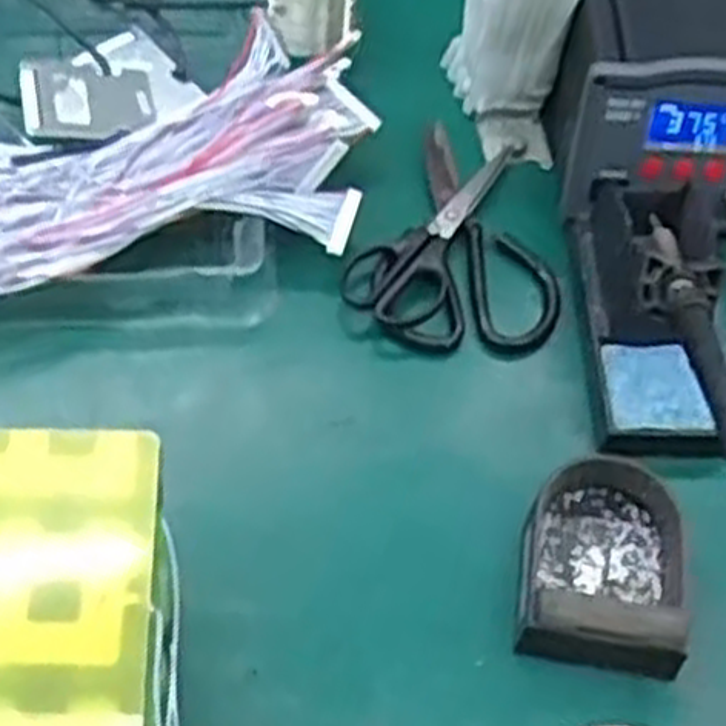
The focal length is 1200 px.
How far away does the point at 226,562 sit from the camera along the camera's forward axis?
0.596 m

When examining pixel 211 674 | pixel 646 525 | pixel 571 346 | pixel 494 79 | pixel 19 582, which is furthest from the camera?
pixel 494 79

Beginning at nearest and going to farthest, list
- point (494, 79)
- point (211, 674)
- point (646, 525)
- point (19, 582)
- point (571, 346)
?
point (19, 582) < point (211, 674) < point (646, 525) < point (571, 346) < point (494, 79)

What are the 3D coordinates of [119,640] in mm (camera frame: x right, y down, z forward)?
(-87, 99, 420)

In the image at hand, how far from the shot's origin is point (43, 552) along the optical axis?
0.429 m

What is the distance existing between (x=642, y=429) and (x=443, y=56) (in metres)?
0.304

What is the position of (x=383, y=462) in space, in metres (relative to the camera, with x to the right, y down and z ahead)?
(0.011, 0.054, 0.649)

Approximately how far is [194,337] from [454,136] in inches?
8.99

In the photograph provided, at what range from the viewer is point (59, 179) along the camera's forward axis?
0.649 metres

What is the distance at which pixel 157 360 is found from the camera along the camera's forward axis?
654 mm

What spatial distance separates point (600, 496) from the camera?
0.626m

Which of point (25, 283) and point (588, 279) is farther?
point (588, 279)

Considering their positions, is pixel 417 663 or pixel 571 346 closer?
pixel 417 663

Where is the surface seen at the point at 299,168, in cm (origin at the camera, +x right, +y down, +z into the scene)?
(-3.7, -11.2, 68.5)

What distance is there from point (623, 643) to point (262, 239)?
29.5 cm

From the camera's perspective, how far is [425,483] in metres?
0.645

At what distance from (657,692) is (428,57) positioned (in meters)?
0.457

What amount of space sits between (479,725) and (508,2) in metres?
0.406

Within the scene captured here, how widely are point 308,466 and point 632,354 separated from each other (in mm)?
188

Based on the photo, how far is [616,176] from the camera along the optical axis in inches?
27.72

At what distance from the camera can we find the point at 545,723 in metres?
0.562

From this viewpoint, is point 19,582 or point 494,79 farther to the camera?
point 494,79

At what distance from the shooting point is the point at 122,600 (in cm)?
42.7
